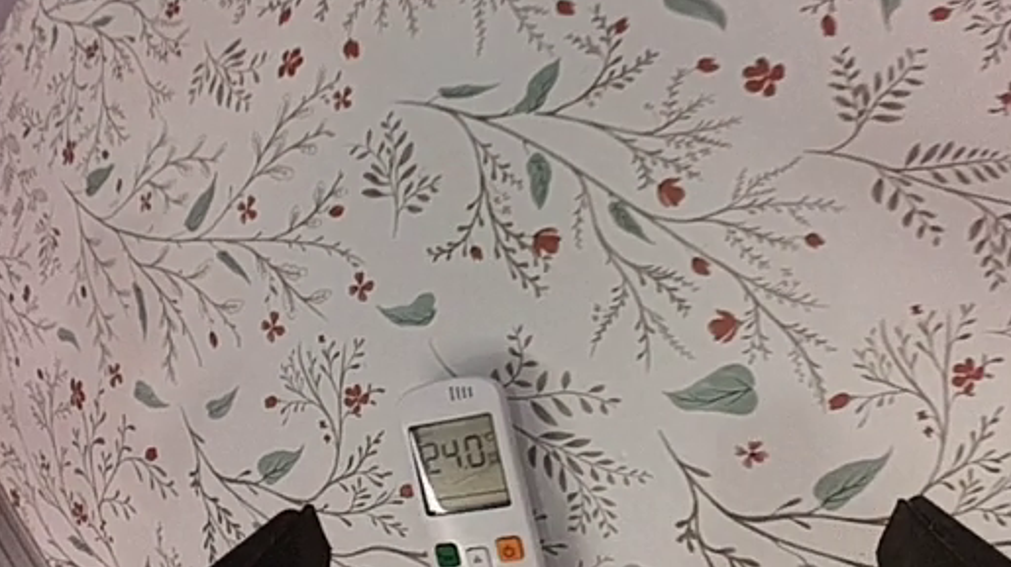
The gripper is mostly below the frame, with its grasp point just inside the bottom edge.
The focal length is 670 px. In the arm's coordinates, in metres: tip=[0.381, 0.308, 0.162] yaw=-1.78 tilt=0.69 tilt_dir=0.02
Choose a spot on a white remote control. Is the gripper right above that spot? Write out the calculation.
White remote control: at (458, 430)
Where the gripper would land: (680, 442)
Error right in the image ≈ -0.081 m
Error up in the image ≈ 0.005 m
Image right, in the arm's axes = (cos(yaw), sin(yaw)) = (cos(-1.78), sin(-1.78)) = (-0.208, -0.978)
Image up, in the arm's axes = (-sin(yaw), cos(yaw)) = (0.978, -0.208)
Move = error right · image right + error up · image up = -0.081 · (-0.208, -0.978) + 0.005 · (0.978, -0.208) = (0.022, 0.078) m
Target = tip + move = (0.381, 0.308) + (0.022, 0.078) = (0.403, 0.386) m
Distance to move = √(0.022² + 0.078²) = 0.081 m
Lined up (within 0.02 m)? 0.081 ≥ 0.02, so no
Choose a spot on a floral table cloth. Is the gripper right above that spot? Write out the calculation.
Floral table cloth: at (737, 97)
Where the gripper would land: (680, 442)
Error right in the image ≈ 0.030 m
Error up in the image ≈ 0.133 m
Image right, in the arm's axes = (cos(yaw), sin(yaw)) = (cos(-1.78), sin(-1.78)) = (-0.208, -0.978)
Image up, in the arm's axes = (-sin(yaw), cos(yaw)) = (0.978, -0.208)
Move = error right · image right + error up · image up = 0.030 · (-0.208, -0.978) + 0.133 · (0.978, -0.208) = (0.124, -0.057) m
Target = tip + move = (0.381, 0.308) + (0.124, -0.057) = (0.505, 0.251) m
Distance to move = √(0.124² + (-0.057)²) = 0.136 m
Lined up (within 0.02 m)? 0.136 ≥ 0.02, so no
